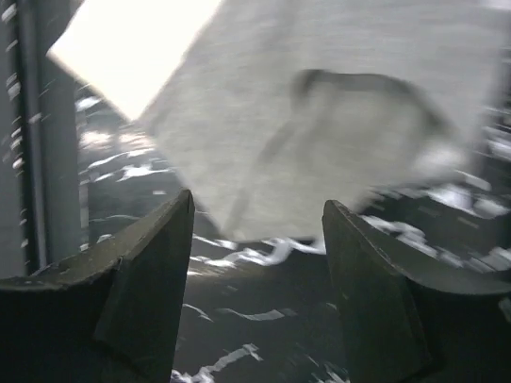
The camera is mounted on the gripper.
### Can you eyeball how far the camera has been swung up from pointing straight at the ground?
~11°

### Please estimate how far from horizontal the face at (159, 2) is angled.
~1°

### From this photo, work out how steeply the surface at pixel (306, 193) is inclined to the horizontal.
~0°

